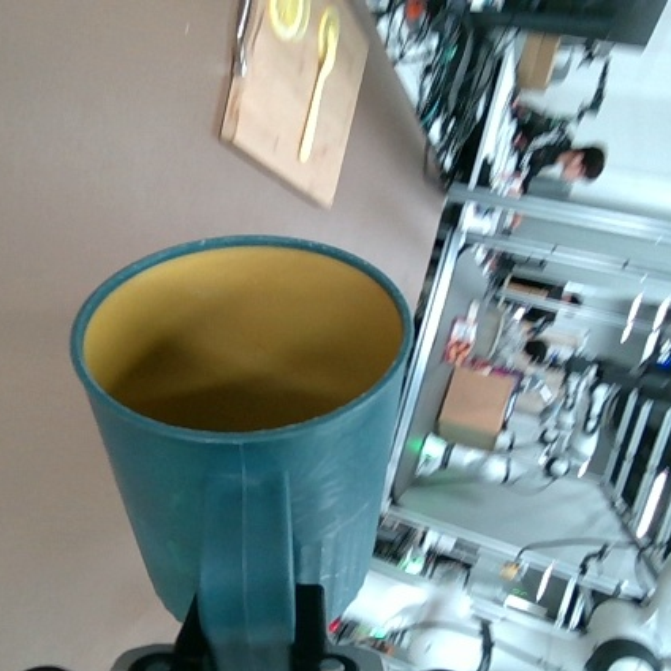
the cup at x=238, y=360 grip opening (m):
0.068
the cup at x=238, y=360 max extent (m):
0.109
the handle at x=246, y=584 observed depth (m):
0.111
